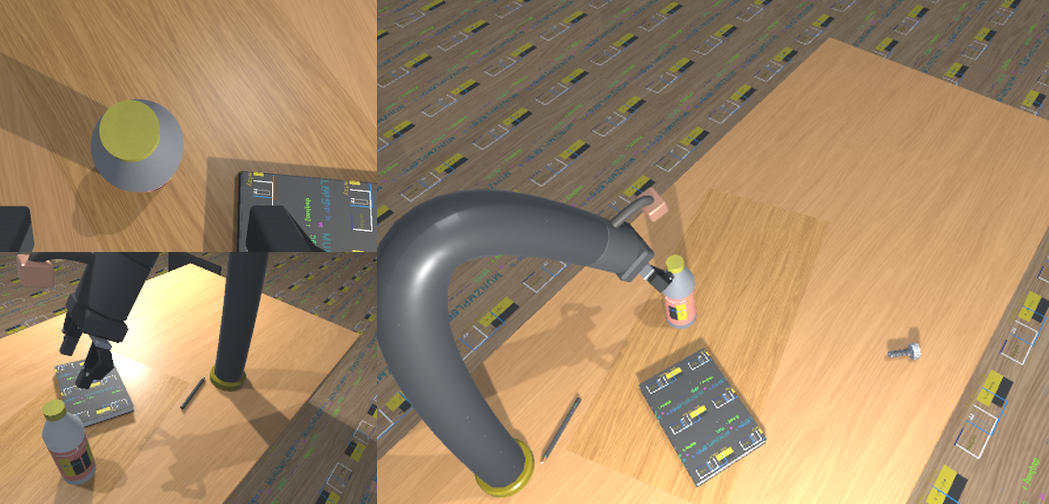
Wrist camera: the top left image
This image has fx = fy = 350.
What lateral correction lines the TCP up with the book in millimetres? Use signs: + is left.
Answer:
-154
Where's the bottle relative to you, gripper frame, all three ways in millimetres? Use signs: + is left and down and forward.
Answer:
+2, +0, +61
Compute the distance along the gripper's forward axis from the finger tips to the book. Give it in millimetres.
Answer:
160
